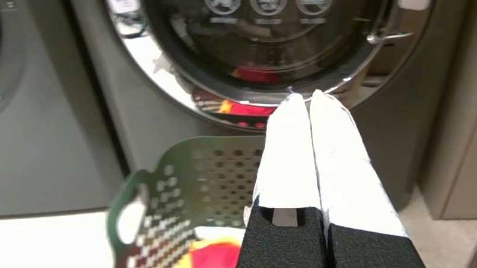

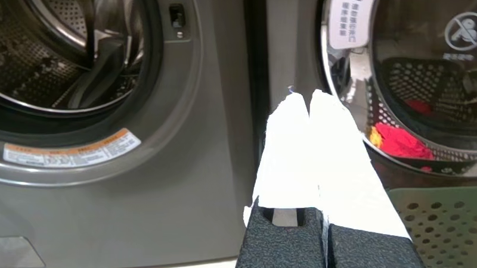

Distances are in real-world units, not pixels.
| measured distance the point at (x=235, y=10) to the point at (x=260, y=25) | 53 millimetres |
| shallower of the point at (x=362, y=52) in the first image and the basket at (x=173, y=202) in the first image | the point at (x=362, y=52) in the first image |
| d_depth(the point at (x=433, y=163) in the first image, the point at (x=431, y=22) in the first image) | 262 millimetres |
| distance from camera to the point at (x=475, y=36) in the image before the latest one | 664 millimetres |
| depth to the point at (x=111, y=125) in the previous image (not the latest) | 891 millimetres |
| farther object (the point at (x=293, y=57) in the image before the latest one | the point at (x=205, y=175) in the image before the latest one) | the point at (x=205, y=175) in the image before the latest one |
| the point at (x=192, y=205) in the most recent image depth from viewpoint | 751 millimetres |
